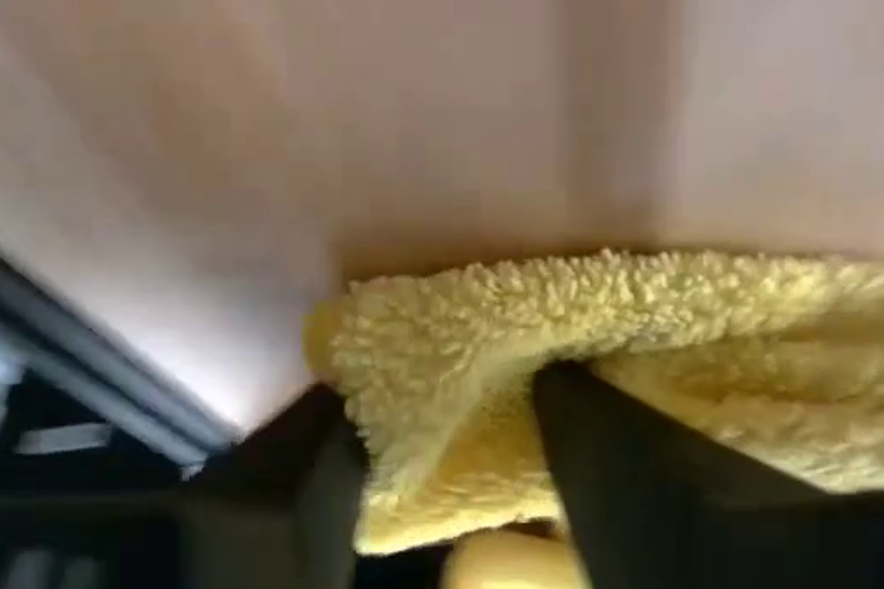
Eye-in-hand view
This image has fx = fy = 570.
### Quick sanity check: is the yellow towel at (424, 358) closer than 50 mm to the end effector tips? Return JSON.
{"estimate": true}

